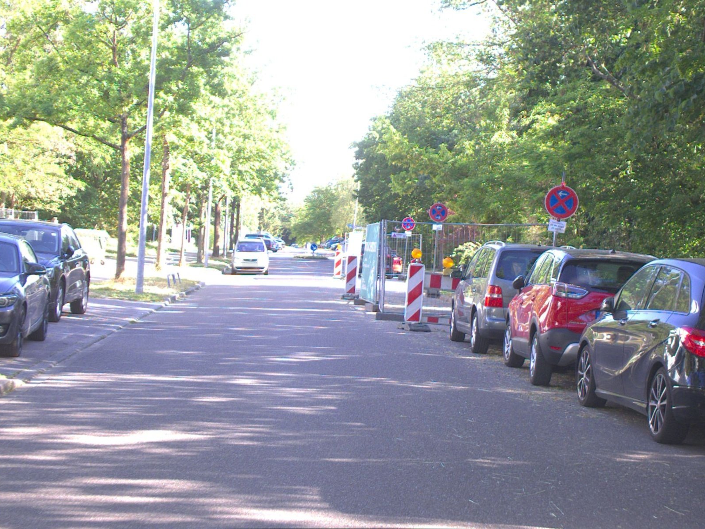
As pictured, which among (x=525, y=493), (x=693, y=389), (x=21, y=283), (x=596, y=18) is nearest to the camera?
(x=525, y=493)

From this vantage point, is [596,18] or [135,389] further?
[596,18]

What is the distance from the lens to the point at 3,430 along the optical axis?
11.7m

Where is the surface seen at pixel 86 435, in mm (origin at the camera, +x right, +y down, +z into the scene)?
(-2069, 1318, 11725)

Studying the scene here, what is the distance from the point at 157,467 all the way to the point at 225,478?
0.59m

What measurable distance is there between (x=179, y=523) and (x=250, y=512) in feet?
1.67

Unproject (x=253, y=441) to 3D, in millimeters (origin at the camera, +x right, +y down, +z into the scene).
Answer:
(-758, 1338, 11533)

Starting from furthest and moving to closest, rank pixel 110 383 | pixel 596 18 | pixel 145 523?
pixel 596 18
pixel 110 383
pixel 145 523

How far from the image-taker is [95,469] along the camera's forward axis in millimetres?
9970

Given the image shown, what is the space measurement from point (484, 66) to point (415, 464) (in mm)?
36664

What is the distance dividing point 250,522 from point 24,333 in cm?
968

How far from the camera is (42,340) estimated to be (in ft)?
66.8

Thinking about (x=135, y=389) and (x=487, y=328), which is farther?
(x=487, y=328)

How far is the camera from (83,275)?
24813 mm

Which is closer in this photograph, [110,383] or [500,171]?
[110,383]

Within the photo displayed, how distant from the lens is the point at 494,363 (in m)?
20.2

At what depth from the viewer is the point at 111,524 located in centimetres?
809

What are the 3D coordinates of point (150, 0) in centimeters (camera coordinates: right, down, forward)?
(-528, -684, 3934)

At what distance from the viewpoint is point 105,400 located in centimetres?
1417

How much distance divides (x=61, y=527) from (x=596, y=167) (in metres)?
20.1

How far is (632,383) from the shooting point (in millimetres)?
13805

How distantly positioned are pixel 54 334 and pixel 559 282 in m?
7.01

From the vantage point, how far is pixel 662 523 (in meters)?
8.75
